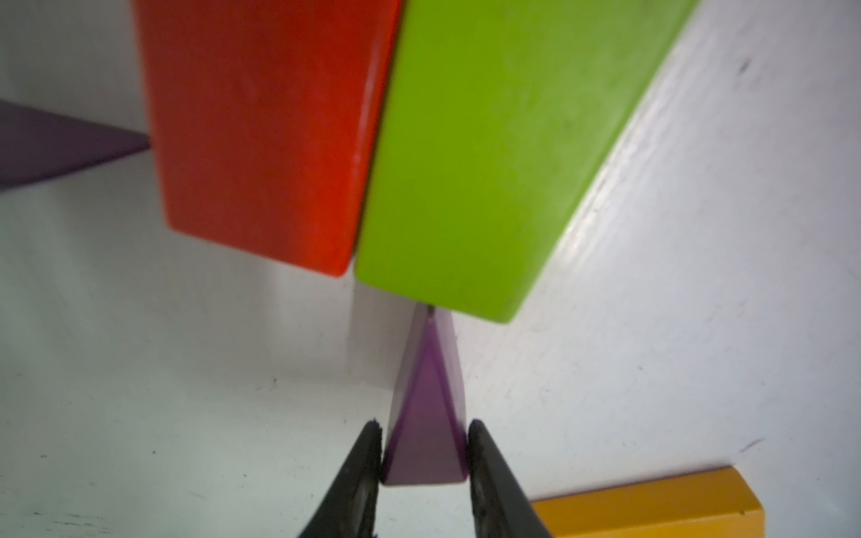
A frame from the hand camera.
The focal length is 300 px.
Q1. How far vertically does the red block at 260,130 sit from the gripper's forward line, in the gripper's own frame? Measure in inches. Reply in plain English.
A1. Go 3.3 inches up.

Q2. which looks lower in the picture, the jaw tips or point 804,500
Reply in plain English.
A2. Point 804,500 is lower in the picture.

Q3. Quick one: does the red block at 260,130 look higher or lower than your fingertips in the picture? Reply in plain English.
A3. In the picture, the red block at 260,130 appears higher than the fingertips.

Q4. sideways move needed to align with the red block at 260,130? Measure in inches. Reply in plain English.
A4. That's 0.9 inches left.

